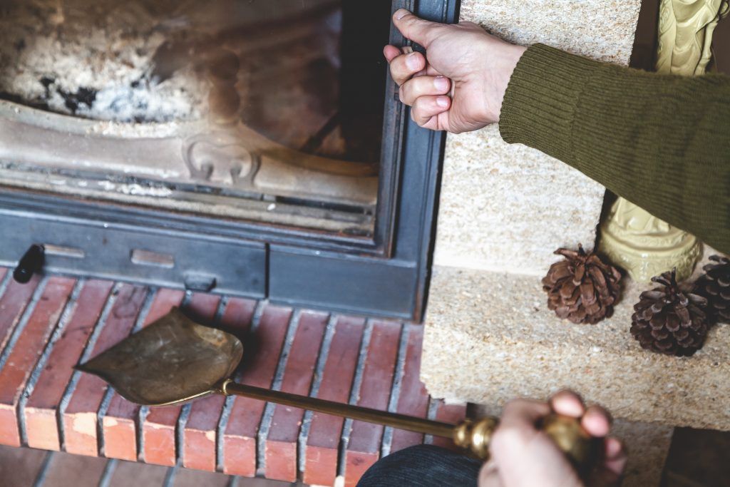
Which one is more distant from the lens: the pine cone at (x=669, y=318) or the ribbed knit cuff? The pine cone.
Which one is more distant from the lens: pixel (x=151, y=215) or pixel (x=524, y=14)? Pixel (x=151, y=215).
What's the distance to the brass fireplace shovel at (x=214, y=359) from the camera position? 1151 mm.
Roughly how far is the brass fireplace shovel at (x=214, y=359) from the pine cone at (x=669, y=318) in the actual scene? 474 mm.
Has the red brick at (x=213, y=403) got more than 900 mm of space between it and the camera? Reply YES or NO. YES.
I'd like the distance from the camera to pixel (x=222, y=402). 1149 mm.
